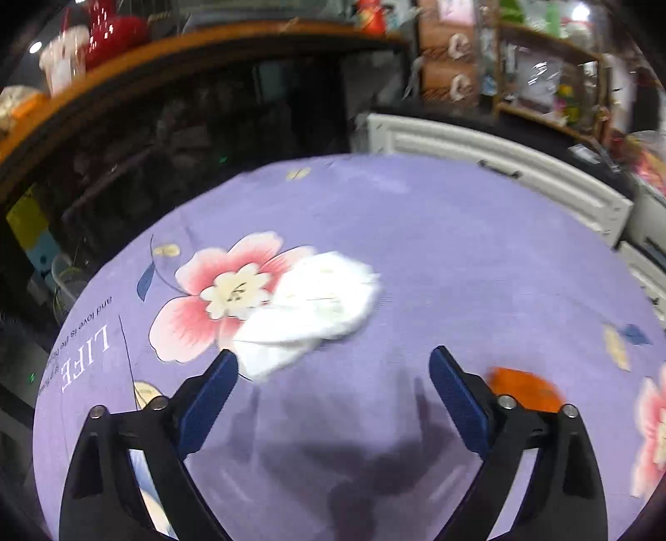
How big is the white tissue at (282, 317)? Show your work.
True size ≈ 11.0 cm
Edge pixels: (234, 343), (372, 272)
Apparent size = sqrt((372 - 234)^2 + (343 - 272)^2) = 155 px
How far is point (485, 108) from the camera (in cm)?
57.1
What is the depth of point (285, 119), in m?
1.131
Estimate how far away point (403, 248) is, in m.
0.203
